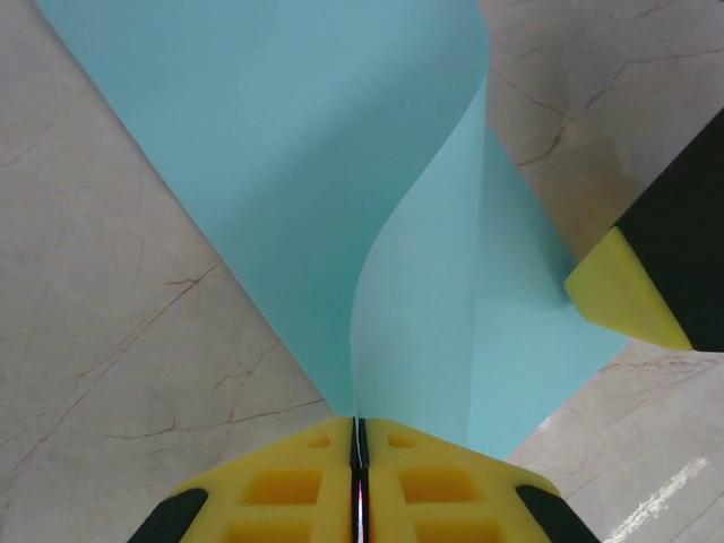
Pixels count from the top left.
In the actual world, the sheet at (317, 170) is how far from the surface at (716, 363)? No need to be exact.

About 16 cm, straight-line.

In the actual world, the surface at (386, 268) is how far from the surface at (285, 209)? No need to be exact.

About 3 cm, straight-line.

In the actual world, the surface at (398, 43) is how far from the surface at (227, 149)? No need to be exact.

About 6 cm, straight-line.

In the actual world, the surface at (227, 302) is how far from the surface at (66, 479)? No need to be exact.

About 6 cm, straight-line.

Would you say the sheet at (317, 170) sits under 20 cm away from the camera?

Yes.

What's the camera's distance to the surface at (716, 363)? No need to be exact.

Somewhere near 16 cm.

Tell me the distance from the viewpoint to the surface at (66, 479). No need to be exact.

That's 11 cm.

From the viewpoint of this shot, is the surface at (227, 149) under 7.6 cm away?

No.

